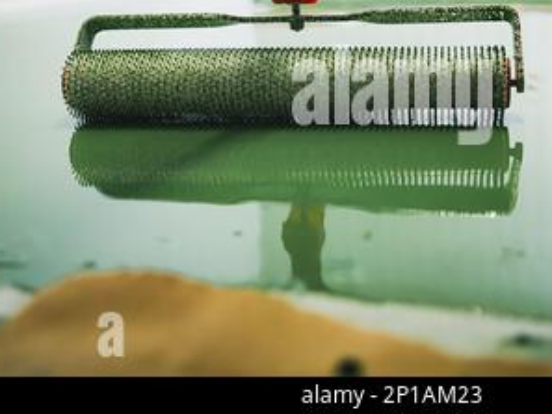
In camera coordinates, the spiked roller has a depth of 28.5 inches.
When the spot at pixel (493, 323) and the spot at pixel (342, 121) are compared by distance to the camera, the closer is the spot at pixel (493, 323).
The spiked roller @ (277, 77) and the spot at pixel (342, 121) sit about 1.9 inches from each other.
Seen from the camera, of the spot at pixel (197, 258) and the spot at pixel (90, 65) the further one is the spot at pixel (90, 65).
